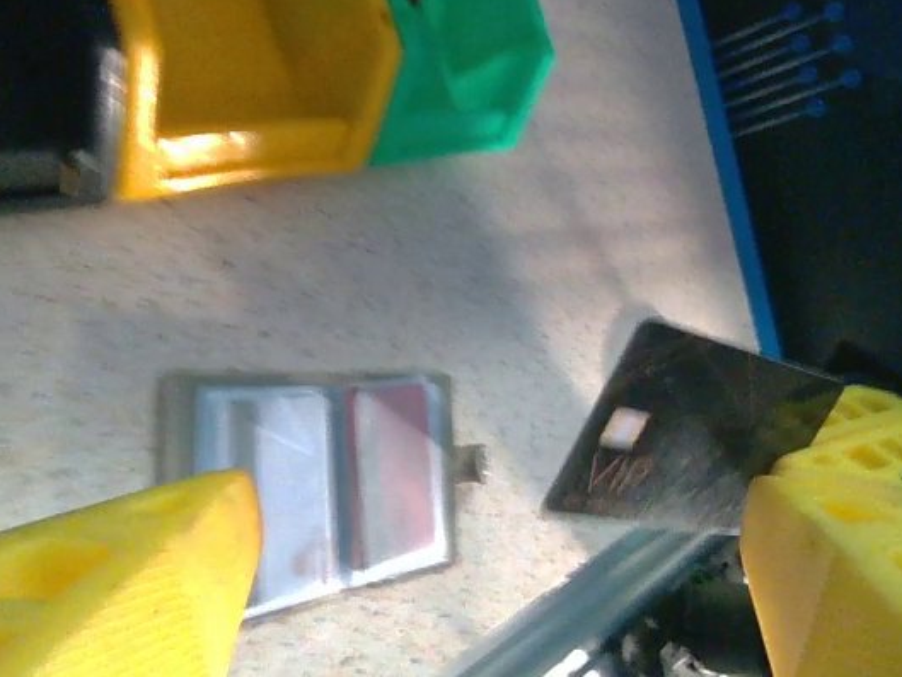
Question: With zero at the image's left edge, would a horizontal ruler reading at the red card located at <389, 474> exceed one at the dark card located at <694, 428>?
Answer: no

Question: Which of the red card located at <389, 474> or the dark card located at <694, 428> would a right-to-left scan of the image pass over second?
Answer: the red card

